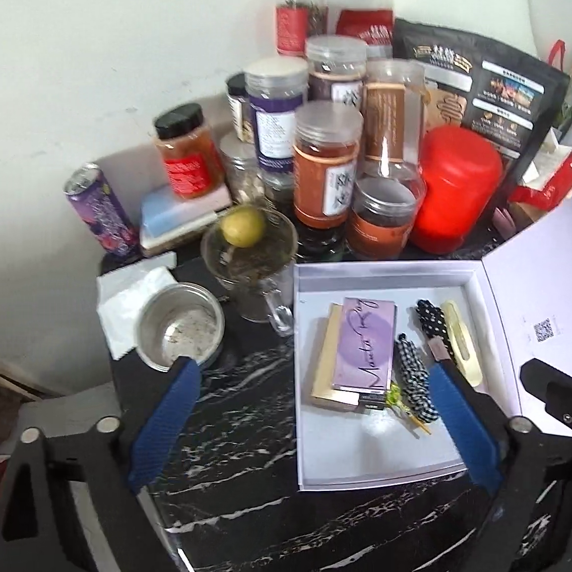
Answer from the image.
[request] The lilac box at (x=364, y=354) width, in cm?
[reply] My estimate is 5.1 centimetres.
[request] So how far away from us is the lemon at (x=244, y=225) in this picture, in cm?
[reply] Roughly 35.9 centimetres.
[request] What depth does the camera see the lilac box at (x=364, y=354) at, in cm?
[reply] Close to 26.7 centimetres.
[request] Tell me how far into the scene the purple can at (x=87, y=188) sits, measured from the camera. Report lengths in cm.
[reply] It's roughly 27.8 centimetres from the lens.
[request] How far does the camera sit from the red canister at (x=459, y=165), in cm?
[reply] Roughly 28.4 centimetres from the viewpoint.
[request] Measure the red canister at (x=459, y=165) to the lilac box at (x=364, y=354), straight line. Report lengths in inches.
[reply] I'd say 8.5 inches.
